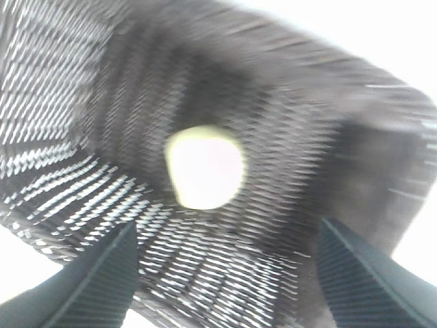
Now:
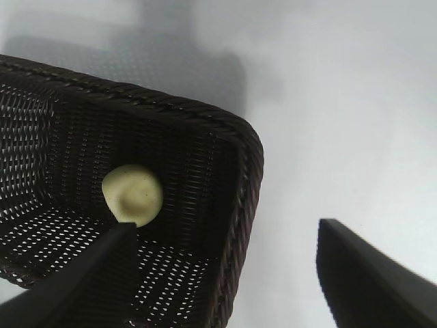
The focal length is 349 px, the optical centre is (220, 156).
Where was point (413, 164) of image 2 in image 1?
out of view
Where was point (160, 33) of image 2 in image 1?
out of view
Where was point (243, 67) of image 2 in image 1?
out of view
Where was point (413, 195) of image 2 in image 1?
out of view
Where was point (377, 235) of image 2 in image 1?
out of view
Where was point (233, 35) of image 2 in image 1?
out of view
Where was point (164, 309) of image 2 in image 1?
out of view
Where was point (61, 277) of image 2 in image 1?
on the gripper
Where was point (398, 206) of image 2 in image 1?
out of view
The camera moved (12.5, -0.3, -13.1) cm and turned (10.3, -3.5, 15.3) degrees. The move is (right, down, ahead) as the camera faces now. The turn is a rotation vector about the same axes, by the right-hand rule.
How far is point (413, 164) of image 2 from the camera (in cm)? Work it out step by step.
In image 1: out of view, so can't triangulate
Estimated depth: about 29.6 cm
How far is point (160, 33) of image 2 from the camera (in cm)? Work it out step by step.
In image 1: out of view, so can't triangulate
Estimated depth: about 34.9 cm
